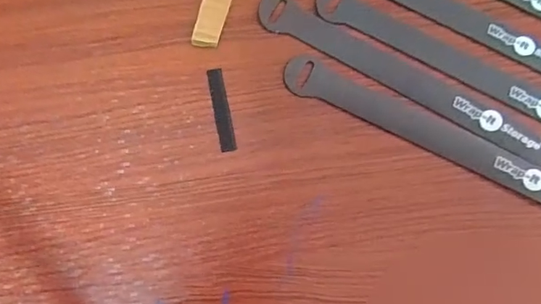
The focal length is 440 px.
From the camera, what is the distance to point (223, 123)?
0.275 m

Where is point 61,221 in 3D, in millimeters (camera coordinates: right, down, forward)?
(-125, 42, 244)

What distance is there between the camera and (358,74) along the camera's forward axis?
29.5 centimetres

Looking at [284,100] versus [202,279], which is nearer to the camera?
[202,279]

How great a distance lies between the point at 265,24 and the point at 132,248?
0.546 feet

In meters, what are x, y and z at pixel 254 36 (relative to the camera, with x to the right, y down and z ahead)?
(-0.012, -0.075, 0.292)

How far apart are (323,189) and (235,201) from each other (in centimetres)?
5.4

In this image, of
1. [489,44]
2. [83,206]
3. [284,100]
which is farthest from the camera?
[489,44]

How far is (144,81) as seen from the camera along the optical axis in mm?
275

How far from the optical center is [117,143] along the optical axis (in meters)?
0.262

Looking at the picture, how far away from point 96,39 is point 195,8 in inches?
2.67

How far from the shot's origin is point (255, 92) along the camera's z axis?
0.282m

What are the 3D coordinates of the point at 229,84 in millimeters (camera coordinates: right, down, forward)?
(-27, -43, 281)

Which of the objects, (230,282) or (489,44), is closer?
(230,282)

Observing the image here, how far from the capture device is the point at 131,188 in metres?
0.257

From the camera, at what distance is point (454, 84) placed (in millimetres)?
300

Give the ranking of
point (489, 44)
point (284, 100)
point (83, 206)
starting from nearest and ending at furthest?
1. point (83, 206)
2. point (284, 100)
3. point (489, 44)

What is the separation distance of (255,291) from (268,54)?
0.149 meters

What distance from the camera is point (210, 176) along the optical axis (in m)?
0.266

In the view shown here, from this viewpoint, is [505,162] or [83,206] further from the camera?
[505,162]

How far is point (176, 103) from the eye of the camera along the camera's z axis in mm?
275

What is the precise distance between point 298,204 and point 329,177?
2.6 cm

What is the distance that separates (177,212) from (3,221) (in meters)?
0.105
